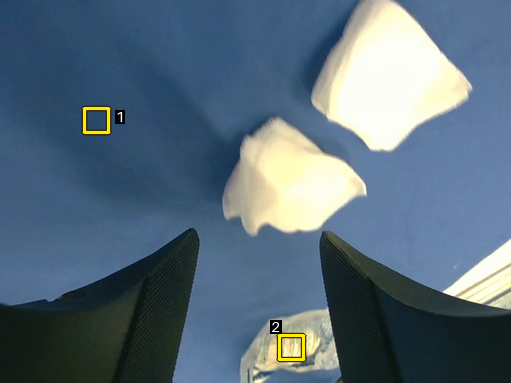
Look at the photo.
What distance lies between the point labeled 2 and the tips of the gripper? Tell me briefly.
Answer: Roughly 7.5 inches.
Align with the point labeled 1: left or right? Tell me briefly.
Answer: Easy: left.
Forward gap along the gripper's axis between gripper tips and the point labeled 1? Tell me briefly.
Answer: Something like 0.8 inches.
